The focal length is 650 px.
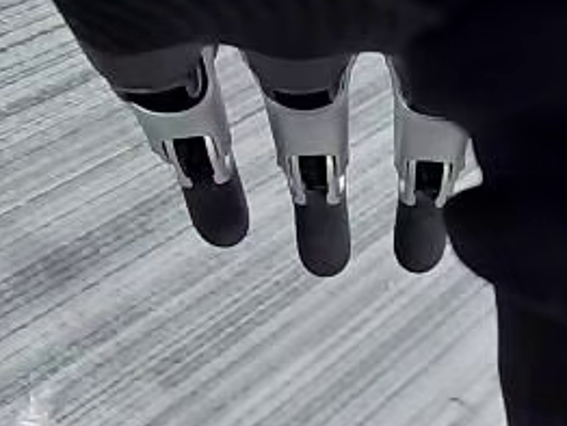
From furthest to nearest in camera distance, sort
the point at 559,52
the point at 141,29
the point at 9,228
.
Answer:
the point at 9,228 > the point at 141,29 > the point at 559,52

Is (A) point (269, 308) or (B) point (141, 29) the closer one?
(B) point (141, 29)

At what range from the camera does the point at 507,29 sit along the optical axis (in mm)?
59

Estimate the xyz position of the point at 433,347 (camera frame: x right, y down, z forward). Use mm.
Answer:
(165, 147, 713)

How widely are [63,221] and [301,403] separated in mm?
270

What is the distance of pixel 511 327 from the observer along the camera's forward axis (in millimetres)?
71

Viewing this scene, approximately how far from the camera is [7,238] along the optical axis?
25.56 inches

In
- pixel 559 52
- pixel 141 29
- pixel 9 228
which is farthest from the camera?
pixel 9 228

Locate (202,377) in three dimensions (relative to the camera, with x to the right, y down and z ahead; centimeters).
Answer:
(-7.6, 15.4, 63.1)

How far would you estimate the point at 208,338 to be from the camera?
0.647m

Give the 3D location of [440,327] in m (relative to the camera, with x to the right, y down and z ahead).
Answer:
(0.174, 0.127, 0.724)

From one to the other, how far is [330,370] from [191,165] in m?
0.535

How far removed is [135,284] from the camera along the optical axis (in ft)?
2.160

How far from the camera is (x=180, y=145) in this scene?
15.7 centimetres

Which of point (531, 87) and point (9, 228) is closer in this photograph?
point (531, 87)

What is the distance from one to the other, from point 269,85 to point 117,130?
588mm

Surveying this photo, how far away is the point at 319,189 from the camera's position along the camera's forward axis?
0.599ft

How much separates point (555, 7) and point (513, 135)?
1.2cm

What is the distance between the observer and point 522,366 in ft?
0.229

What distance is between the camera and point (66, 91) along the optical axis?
0.719 metres

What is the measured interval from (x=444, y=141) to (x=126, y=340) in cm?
53.5

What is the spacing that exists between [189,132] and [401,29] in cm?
8.6

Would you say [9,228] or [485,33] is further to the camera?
[9,228]
